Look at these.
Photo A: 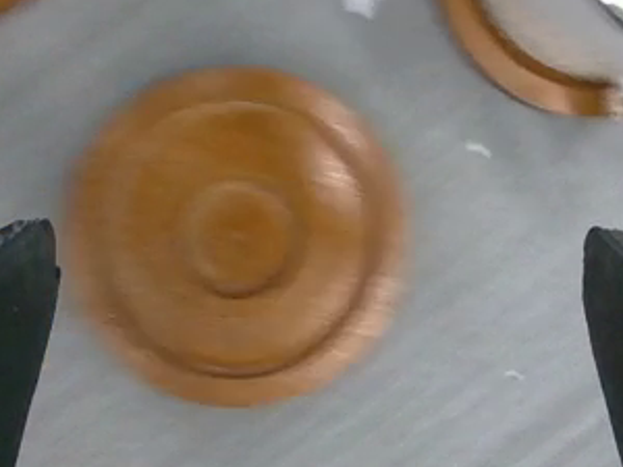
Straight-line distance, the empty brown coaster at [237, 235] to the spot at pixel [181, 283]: 2.3 centimetres.
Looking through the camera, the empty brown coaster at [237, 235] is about 29.1 centimetres away.
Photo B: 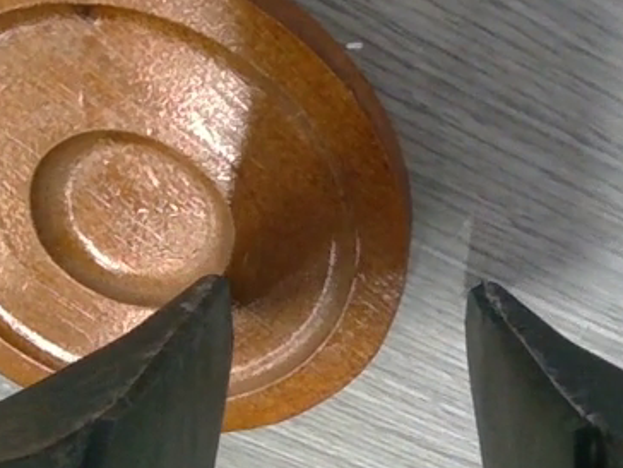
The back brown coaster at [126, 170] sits 14.6 centimetres from the camera.
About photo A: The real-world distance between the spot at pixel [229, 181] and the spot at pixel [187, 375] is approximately 6.3 centimetres.
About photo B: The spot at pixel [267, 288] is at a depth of 15.1 centimetres.
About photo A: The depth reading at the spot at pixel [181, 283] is 29.0 centimetres.
